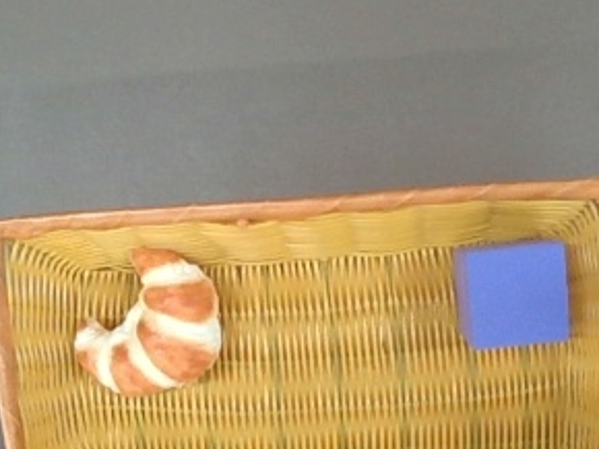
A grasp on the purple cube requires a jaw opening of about 67 mm.
